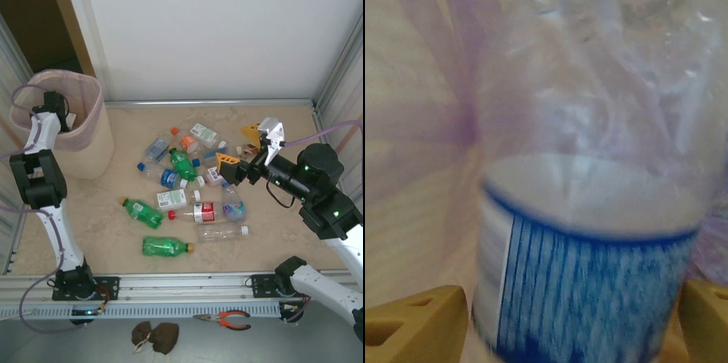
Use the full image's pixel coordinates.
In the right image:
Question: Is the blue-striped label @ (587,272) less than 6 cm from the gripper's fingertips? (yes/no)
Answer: yes

